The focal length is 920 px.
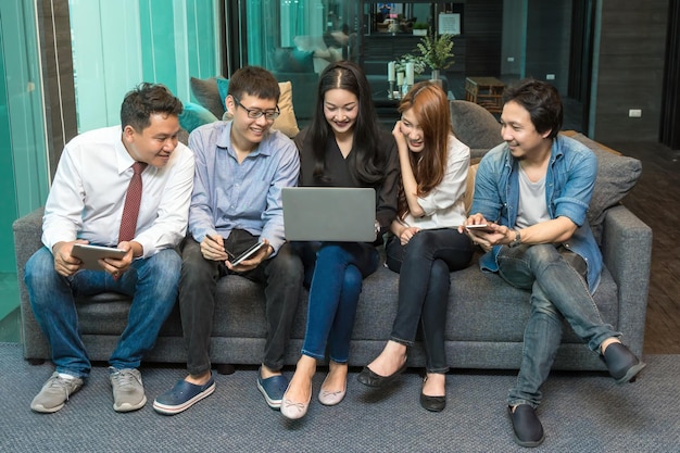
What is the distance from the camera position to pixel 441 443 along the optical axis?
2803 millimetres

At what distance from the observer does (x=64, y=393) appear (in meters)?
3.07

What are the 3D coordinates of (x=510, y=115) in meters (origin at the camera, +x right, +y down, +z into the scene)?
(0.57, -0.37, 3.08)

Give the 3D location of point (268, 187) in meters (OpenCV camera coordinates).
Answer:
(-0.25, -0.14, 3.29)

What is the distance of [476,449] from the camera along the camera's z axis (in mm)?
2770

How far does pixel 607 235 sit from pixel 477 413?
0.85m

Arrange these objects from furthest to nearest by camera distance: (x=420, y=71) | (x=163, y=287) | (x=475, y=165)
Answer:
(x=420, y=71) > (x=475, y=165) > (x=163, y=287)

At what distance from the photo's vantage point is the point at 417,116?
3168mm

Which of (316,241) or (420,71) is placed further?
(420,71)

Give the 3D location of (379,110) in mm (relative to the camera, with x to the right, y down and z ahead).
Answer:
(309, -905, 7184)

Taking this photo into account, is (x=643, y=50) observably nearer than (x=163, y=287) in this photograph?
No

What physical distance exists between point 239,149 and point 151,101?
402mm

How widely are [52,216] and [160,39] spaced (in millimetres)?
2324

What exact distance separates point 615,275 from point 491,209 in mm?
497

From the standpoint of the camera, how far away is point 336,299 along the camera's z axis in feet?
9.94

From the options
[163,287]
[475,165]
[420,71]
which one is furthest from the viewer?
[420,71]

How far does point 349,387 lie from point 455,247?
2.00 feet

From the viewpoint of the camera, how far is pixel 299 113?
281 inches

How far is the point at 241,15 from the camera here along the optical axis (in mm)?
7180

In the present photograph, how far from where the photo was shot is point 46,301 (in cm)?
307

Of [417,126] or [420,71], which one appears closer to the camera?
[417,126]

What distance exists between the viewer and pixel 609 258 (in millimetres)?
3318

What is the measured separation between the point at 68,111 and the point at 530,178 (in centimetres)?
200
